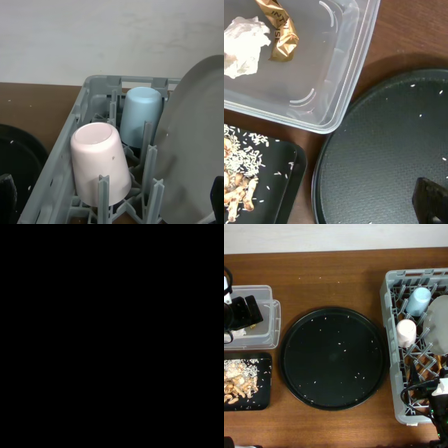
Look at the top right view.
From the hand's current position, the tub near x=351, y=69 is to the right.
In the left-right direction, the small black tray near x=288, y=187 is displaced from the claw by 2.6 cm to the left.
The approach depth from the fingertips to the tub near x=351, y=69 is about 15.5 cm.
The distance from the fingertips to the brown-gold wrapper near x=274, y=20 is 24.8 cm.
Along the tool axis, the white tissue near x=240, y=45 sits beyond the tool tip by 19.8 cm.
